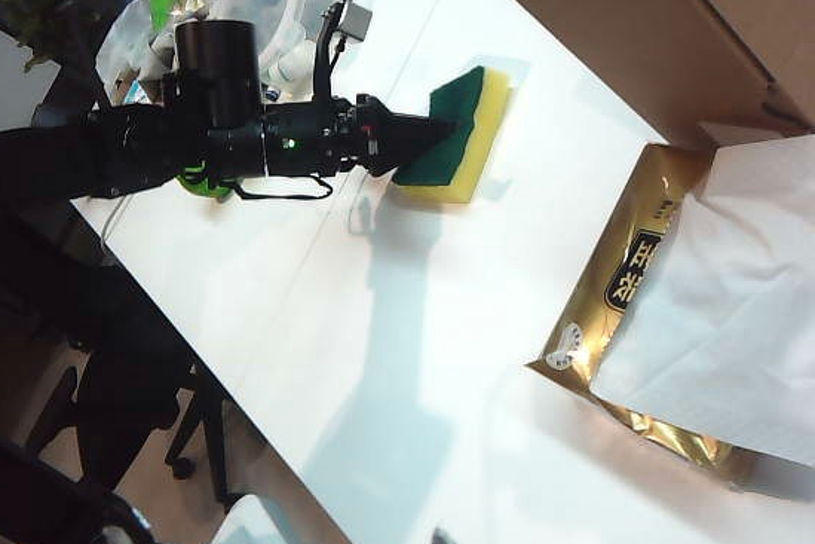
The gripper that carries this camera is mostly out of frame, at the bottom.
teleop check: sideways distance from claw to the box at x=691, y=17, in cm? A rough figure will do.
right by 12 centimetres
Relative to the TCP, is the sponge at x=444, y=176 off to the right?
yes
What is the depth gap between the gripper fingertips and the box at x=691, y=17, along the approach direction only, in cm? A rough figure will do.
about 19 centimetres
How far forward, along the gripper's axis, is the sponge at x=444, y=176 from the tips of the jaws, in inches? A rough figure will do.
about 17 inches
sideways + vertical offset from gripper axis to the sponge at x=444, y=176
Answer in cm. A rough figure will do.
right by 7 centimetres / down by 12 centimetres
